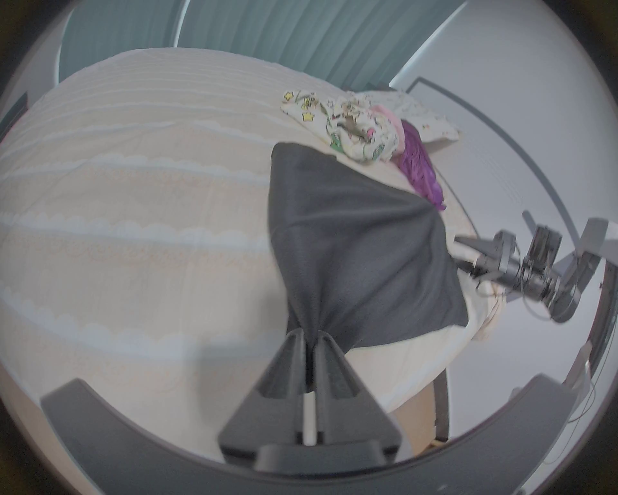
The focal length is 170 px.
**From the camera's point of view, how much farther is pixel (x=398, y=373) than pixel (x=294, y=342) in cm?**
Pixel (x=398, y=373) is 4.5 cm farther back.

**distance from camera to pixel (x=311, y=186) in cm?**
Roughly 15.1 cm from the viewpoint.

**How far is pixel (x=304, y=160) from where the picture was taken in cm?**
I'd estimate 15.8 cm.

